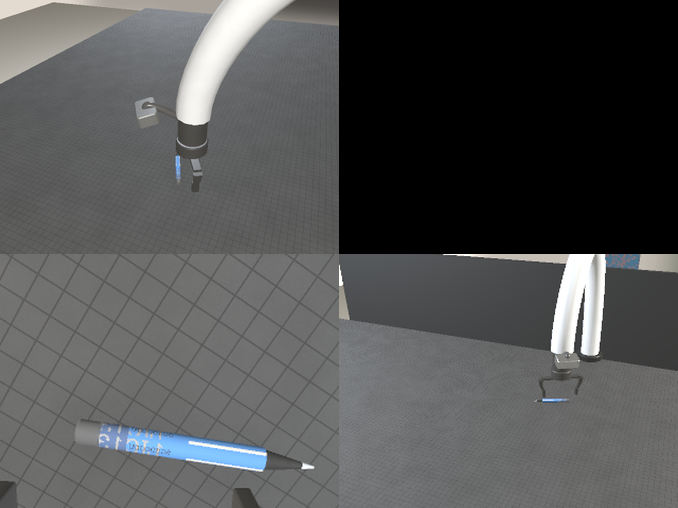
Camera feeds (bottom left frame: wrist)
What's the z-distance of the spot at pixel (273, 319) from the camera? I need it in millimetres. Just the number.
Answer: 141
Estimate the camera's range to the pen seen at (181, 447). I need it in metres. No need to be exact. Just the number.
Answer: 0.14
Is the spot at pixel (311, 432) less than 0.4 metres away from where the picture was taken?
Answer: Yep
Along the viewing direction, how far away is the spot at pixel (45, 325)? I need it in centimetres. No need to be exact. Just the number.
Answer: 14
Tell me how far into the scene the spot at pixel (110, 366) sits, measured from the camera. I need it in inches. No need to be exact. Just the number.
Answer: 6
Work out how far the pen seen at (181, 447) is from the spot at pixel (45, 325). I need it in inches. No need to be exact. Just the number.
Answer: 3
